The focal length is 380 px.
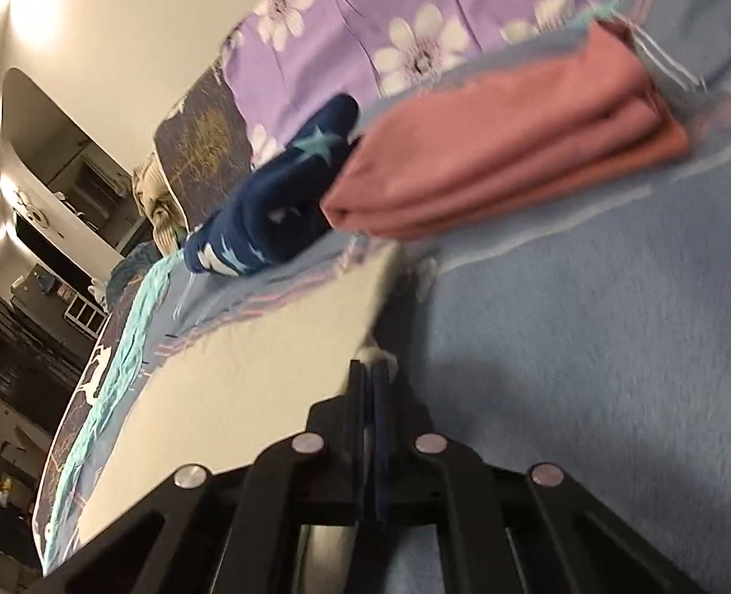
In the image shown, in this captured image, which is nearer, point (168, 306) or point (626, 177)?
point (626, 177)

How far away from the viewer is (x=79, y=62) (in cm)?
112.8

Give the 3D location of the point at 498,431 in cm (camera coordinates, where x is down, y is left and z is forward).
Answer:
(4.7, -4.5, 11.9)

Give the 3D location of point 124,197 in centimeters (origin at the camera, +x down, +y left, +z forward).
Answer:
(-101.4, 256.3, 333.3)

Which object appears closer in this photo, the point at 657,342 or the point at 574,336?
the point at 657,342

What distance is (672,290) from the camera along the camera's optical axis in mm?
94

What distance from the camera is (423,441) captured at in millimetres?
85

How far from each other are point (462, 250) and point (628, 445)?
131mm

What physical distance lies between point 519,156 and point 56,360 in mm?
5217

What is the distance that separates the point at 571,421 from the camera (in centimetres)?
10.1

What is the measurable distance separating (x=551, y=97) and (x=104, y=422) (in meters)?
0.916

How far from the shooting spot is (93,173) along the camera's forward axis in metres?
3.057

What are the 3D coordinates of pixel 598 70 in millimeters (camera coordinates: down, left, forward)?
(-106, -112, 131)

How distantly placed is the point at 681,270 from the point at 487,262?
93mm

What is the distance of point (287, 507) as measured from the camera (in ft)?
0.209

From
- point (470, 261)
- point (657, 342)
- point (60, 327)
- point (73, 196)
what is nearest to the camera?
point (657, 342)

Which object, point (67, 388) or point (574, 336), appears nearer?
point (574, 336)

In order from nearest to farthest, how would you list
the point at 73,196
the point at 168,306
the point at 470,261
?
the point at 470,261 → the point at 168,306 → the point at 73,196

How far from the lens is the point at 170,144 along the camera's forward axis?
47.17 inches

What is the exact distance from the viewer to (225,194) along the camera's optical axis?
3.800 feet

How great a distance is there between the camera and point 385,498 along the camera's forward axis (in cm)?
7.3

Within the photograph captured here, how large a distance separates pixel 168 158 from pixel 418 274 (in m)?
1.380

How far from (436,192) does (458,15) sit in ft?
2.166
